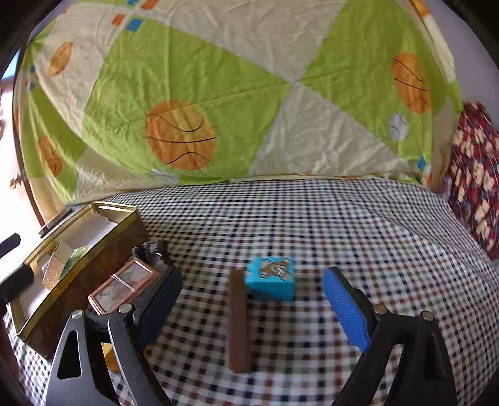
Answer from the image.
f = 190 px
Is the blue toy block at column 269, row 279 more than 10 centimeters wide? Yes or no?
no

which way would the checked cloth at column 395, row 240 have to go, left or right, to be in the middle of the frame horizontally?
left

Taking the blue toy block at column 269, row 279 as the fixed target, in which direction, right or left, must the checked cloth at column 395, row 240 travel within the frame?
left

